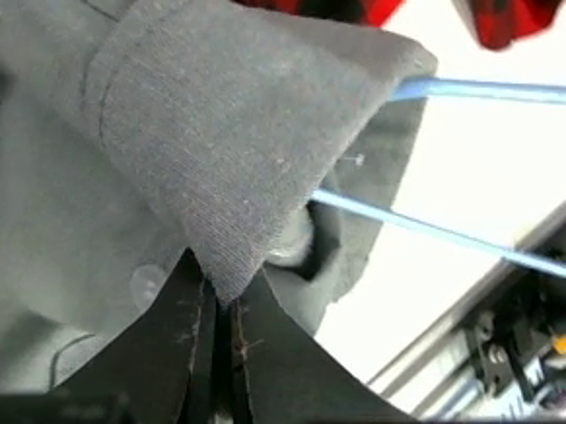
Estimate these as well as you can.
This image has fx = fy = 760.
The depth of point (496, 300) is 22.0 in.
Between point (450, 119) and point (308, 356), the greater distance from the camera belongs to point (450, 119).
The difference in camera distance, point (563, 176) minus point (191, 234), is 19.4 in.
The segment joining point (563, 176) and point (496, 300) has a length of 5.1 in.
The camera is separated from point (498, 325) by 22.1 in.
